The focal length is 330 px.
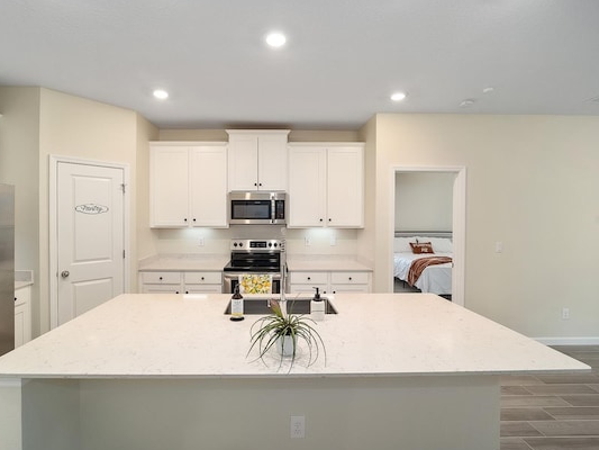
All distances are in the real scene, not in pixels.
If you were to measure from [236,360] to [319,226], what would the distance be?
288cm

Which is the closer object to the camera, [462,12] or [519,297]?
[462,12]

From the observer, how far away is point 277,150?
13.4 feet

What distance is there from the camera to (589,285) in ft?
13.4

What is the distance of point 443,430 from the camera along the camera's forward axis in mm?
1742

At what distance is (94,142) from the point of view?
3.22m

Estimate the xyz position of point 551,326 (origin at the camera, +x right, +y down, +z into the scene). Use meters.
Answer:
(2.89, 1.17, 4.05)

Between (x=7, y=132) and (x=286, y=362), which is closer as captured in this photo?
(x=286, y=362)

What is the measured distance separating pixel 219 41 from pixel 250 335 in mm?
1863

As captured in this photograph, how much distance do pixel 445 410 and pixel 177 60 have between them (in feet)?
9.14

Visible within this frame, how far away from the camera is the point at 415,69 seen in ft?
8.68

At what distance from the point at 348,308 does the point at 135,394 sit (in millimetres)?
1348

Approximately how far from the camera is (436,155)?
3.82 m

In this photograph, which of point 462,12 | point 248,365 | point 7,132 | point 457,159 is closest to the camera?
point 248,365

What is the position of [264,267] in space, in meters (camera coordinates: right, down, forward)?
(-0.44, 0.51, 4.01)

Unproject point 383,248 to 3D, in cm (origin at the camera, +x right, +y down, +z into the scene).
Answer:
(93, 26, 378)

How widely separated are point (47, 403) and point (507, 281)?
4338mm

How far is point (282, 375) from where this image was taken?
51.9 inches

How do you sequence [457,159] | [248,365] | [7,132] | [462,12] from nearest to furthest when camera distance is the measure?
[248,365]
[462,12]
[7,132]
[457,159]

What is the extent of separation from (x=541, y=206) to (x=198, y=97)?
13.1ft

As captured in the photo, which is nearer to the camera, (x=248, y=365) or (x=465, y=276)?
(x=248, y=365)

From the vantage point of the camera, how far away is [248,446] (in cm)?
168

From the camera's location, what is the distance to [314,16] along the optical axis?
1.90m
